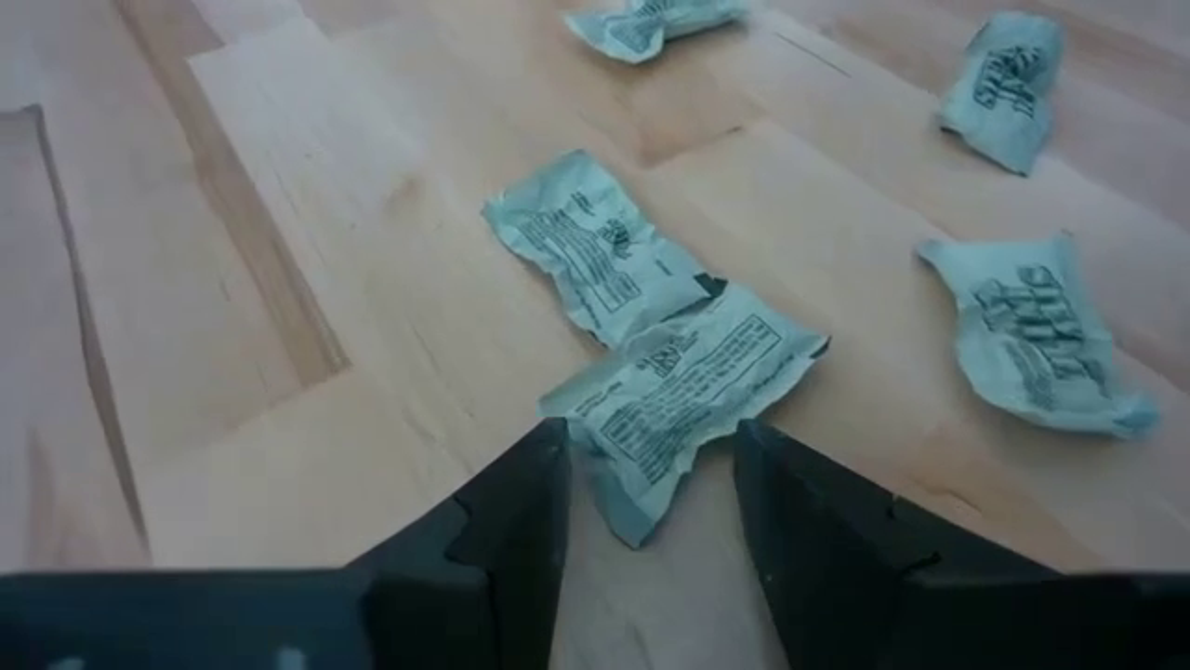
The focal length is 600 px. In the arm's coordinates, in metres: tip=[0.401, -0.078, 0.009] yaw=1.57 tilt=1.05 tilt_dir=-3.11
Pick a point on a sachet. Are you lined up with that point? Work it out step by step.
Sachet: pixel (681, 395)
Spot straight below the gripper: (656, 446)
Gap right in the picture ≈ 0.005 m
Gap up in the picture ≈ 0.008 m
Picture right, in the arm's axes = (cos(yaw), sin(yaw)) = (cos(1.57), sin(1.57)) = (0.001, 1.000)
Picture up, in the arm's axes = (-sin(yaw), cos(yaw)) = (-1.000, 0.001)
Move = gap right × picture right + gap up × picture up = 0.005 × (0.001, 1.000) + 0.008 × (-1.000, 0.001) = (-0.008, 0.005) m
Target = tip + move = (0.401, -0.078) + (-0.008, 0.005) = (0.393, -0.073) m
Distance to move = √((-0.008)² + 0.005²) = 0.009 m
Lined up (within 0.02 m)? 0.009 < 0.02, so yes
